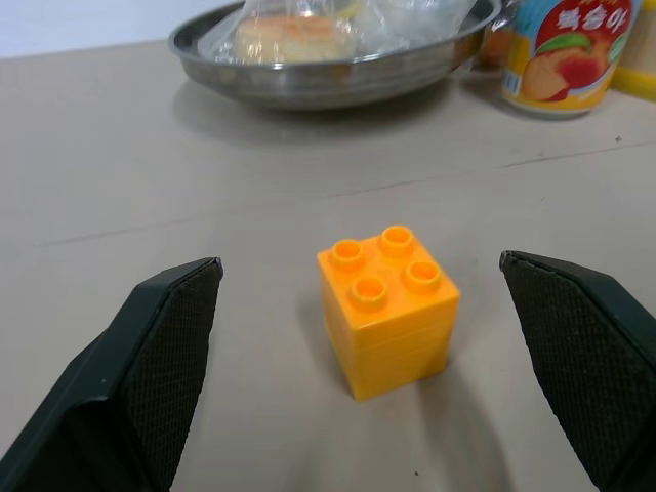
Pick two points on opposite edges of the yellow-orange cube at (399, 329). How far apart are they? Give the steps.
Real size ≈ 4.7 cm
Edges: (366, 239), (418, 379)
Size in pixels = √((418 - 366)² + (379 - 239)²) = 149 px
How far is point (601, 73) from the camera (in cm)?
23.5
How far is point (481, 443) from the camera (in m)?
0.113
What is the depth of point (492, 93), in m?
0.300
